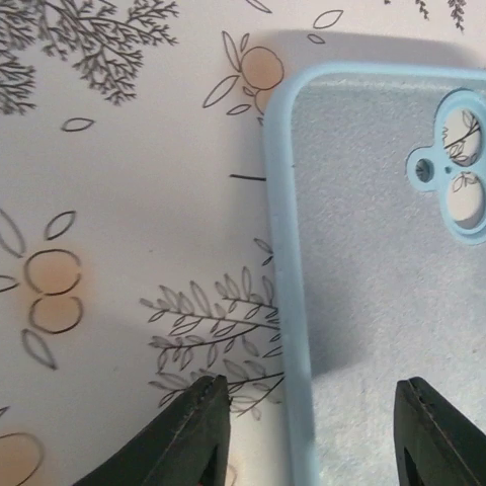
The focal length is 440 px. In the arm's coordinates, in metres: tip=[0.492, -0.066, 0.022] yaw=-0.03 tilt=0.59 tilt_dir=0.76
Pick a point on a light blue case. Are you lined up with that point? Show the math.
Light blue case: at (408, 282)
Going straight down, the gripper lands at: (292, 383)
Gap right in the picture ≈ 0.035 m
Gap up in the picture ≈ 0.022 m
Picture right, in the arm's axes = (cos(yaw), sin(yaw)) = (cos(-0.03), sin(-0.03)) = (1.000, -0.030)
Picture up, in the arm's axes = (-sin(yaw), cos(yaw)) = (0.030, 1.000)
Move = gap right × picture right + gap up × picture up = 0.035 × (1.000, -0.030) + 0.022 × (0.030, 1.000) = (0.036, 0.021) m
Goal = tip + move = (0.492, -0.066) + (0.036, 0.021) = (0.528, -0.045) m
Length of the move = √(0.036² + 0.021²) = 0.042 m
Lined up (within 0.02 m)? 0.042 ≥ 0.02, so no
